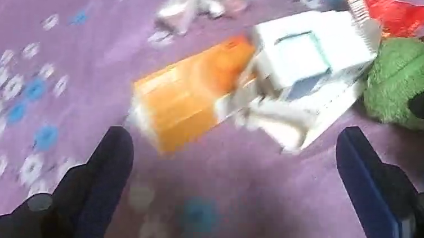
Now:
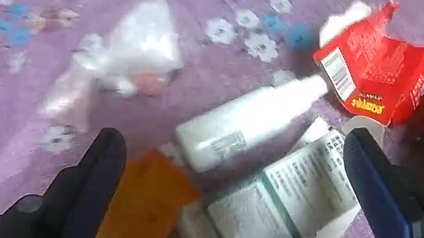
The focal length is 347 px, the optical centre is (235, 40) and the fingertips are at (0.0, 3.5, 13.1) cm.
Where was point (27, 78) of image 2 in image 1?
[136, 2]
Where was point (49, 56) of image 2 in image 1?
out of view
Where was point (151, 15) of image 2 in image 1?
out of view
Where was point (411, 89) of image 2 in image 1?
[409, 26]
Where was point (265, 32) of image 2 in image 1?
out of view
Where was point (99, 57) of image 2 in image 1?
out of view
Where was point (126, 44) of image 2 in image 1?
out of view
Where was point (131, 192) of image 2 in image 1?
[223, 56]
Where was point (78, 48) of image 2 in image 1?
out of view
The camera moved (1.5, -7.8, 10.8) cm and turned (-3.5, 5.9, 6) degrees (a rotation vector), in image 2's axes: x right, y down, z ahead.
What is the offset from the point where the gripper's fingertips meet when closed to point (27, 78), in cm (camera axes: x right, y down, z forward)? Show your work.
Same point in image 1: (136, 2)
Lens distortion: too large to triangulate
Depth by eye ≈ 23.6 cm
Right of the camera ≈ -16.3 cm
Down from the camera ≈ 3.0 cm
From the fingertips = (right, down, depth) - fingertips = (-16.3, 3.0, 23.6) - (0.0, 3.5, 13.1) = (-16.3, -0.5, 10.5) cm
Between the fingers? no
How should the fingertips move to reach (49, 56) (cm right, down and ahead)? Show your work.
Same point in image 1: out of view, so can't triangulate
Depth by eye ≈ 25.2 cm
Right of the camera ≈ -15.1 cm
Down from the camera ≈ 1.3 cm
From the fingertips = (right, down, depth) - fingertips = (-15.1, 1.3, 25.2) - (0.0, 3.5, 13.1) = (-15.1, -2.2, 12.1) cm
Between the fingers? no
